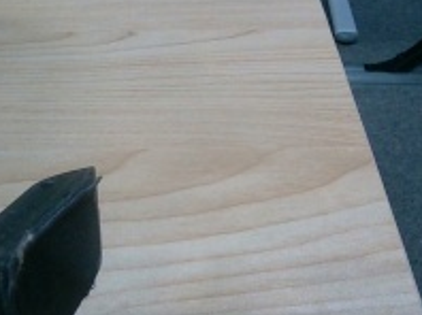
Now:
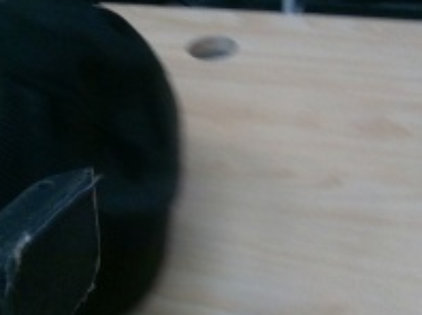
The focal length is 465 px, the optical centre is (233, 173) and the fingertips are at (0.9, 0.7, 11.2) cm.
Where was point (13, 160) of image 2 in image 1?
out of view
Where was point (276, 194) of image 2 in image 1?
[49, 55]
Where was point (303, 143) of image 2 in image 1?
[91, 6]
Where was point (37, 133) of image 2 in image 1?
out of view
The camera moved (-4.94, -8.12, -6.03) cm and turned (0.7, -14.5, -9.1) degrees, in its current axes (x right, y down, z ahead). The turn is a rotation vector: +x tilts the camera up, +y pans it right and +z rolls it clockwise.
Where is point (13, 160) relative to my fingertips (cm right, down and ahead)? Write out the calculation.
Match in image 1: out of view, so can't triangulate
Depth ≈ 17.7 cm
Right of the camera = (x - centre x) · depth / focal length = (13 - 233) · 17.7 / 465 = -8.4 cm
Down from the camera = (y - centre y) · depth / focal length = (160 - 173) · 17.7 / 465 = -0.5 cm
From the fingertips = (right, down, depth) - fingertips = (-8.4, -0.5, 17.7) - (0.9, 0.7, 11.2) = (-9.3, -1.2, 6.5) cm
Between the fingers? no
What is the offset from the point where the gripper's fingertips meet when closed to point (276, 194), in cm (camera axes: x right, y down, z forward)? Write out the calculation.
Match in image 1: (49, 55)
Lens distortion: small
With the camera's turn undone = (49, 55) rotated by (-0.7, 14.5, 9.1) degrees = (194, 51)
Disparity in y = 51 - 194 = -143 px
Pixels from centre = 51 - 173 = -122 px
Depth = (focal length · move down - pixels from centre · move ahead) / disparity = (465 · (-8.12) - (-122) · (-6.03)) / (-143) = (-3775.8 - 735.66) / (-143) = -4511.46 / (-143) = 31.5 cm
Right of the camera = (x - centre x) · depth / focal length = (276 - 233) · 31.5 / 465 = 2.9 cm
Down from the camera = (y - centre y) · depth / focal length = (194 - 173) · 31.5 / 465 = 1.4 cm
From the fingertips = (right, down, depth) - fingertips = (2.9, 1.4, 31.5) - (0.9, 0.7, 11.2) = (2.0, 0.7, 20.3) cm
Between the fingers? no
